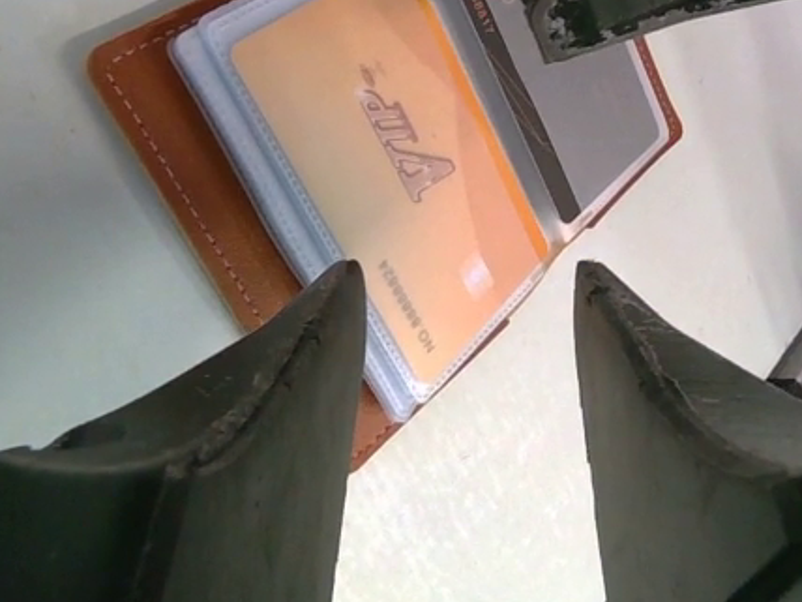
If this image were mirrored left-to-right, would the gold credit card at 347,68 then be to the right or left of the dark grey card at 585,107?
Right
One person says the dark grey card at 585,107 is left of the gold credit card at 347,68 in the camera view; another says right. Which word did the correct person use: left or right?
Right
